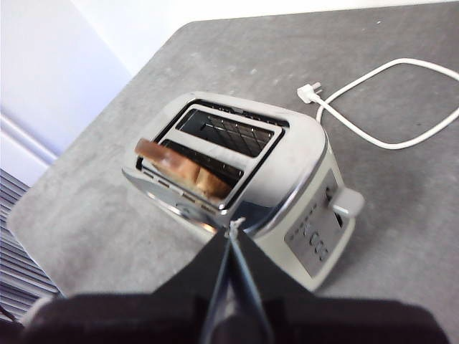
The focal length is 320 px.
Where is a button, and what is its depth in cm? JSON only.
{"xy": [346, 203], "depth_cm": 29.5}
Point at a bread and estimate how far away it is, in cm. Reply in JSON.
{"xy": [187, 168], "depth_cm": 29.5}
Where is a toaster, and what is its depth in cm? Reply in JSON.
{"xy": [287, 173], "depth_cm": 28.4}
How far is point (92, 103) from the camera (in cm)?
151.9
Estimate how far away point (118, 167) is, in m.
0.726
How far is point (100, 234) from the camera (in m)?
0.619
